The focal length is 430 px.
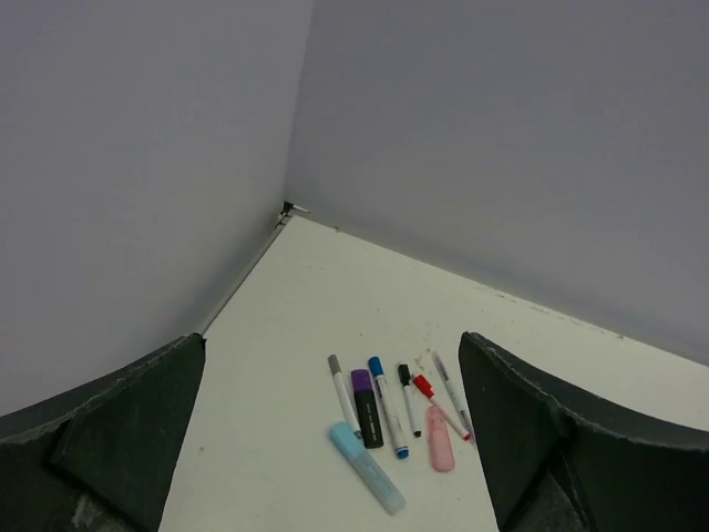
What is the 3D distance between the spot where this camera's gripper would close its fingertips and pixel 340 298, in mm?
555

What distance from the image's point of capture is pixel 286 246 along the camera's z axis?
0.765m

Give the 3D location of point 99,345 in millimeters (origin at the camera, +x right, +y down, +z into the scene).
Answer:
(-274, 79, 447)

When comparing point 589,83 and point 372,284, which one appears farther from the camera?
point 372,284

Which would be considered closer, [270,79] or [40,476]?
[40,476]

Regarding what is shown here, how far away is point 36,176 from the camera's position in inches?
11.74

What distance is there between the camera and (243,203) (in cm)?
68.6

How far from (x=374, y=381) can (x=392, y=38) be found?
508 millimetres

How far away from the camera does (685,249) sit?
2.339 feet

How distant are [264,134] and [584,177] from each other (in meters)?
0.513

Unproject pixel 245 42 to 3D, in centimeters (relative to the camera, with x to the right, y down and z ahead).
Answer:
(-13.7, -26.7, 50.5)

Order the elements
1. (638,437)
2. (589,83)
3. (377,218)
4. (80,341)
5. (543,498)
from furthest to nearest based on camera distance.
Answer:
(377,218)
(589,83)
(80,341)
(543,498)
(638,437)

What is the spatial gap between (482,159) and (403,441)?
1.524ft

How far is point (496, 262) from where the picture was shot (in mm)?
831

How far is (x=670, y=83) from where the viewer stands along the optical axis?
1.916ft

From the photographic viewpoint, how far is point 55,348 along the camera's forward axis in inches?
15.13

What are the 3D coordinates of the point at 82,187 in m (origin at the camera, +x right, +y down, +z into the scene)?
(-0.224, -0.066, 0.344)

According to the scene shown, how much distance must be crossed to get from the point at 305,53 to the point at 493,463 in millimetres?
720

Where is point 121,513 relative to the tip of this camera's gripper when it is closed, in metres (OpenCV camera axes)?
(-0.043, 0.028, -0.057)

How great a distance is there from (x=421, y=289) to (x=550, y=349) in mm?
238

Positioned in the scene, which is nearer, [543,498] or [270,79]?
[543,498]

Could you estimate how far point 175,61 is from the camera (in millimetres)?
396

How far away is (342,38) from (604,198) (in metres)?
0.493

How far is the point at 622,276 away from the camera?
0.774 metres

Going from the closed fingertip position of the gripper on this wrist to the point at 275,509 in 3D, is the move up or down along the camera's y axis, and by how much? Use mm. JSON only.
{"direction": "down", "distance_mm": 230}

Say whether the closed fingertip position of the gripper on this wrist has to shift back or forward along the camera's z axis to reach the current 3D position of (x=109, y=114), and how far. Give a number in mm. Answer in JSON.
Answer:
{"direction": "forward", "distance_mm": 193}

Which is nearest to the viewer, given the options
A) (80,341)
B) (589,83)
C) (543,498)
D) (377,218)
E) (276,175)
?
(543,498)
